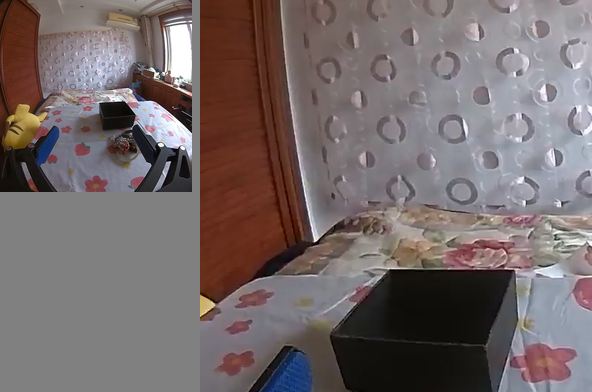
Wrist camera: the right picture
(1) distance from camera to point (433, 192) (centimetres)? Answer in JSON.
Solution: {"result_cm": 236.8}
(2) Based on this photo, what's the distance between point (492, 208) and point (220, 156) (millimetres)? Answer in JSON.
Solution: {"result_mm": 1461}
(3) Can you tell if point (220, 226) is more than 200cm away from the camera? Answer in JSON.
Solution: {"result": false}
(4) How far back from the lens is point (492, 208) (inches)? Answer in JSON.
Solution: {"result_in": 89.8}
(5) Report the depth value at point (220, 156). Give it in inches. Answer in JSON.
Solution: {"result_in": 48.9}
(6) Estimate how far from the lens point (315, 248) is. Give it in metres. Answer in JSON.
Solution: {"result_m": 1.439}
